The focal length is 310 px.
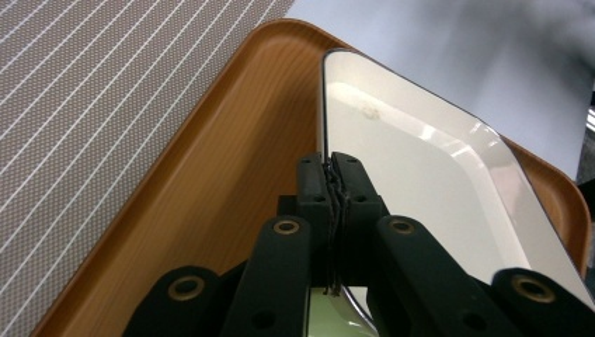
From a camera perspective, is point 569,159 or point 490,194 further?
point 569,159

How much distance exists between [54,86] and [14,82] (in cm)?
1.9

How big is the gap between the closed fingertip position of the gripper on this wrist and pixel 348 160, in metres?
0.02

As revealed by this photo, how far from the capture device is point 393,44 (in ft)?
0.77

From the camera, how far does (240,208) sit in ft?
0.57

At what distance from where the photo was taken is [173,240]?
163 mm

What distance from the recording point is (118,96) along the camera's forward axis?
7.07 inches

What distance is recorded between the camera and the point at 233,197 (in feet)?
0.57

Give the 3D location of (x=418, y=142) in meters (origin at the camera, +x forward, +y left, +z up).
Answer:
(0.189, -0.075, 0.016)

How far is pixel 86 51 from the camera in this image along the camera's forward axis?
18.3 centimetres

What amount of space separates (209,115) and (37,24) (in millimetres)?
116

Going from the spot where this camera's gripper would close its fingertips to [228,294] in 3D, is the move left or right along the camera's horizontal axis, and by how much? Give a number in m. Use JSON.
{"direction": "left", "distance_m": 0.024}

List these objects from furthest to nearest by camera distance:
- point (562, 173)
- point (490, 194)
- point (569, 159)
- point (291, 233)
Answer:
point (569, 159) → point (562, 173) → point (490, 194) → point (291, 233)

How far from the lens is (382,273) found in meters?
0.07

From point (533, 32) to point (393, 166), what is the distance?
0.21 meters

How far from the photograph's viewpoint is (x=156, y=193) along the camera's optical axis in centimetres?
16.6

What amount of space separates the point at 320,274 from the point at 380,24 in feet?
0.72

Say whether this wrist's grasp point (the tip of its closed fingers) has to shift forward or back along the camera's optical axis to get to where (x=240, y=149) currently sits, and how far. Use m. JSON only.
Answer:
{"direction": "forward", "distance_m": 0.070}

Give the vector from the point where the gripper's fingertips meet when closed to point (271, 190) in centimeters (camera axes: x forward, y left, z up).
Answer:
(6.8, 2.5, -0.5)

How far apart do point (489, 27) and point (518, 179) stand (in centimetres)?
15.1

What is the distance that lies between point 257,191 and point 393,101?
9.9 cm

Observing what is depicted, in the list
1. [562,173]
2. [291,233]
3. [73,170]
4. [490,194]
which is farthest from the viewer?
[562,173]

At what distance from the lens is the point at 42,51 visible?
0.582 ft

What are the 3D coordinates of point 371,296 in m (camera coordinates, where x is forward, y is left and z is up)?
(0.075, -0.018, -0.032)

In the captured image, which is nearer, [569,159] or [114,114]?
[114,114]

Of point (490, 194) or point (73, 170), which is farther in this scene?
point (490, 194)

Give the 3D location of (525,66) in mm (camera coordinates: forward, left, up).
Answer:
(256, -193, 87)
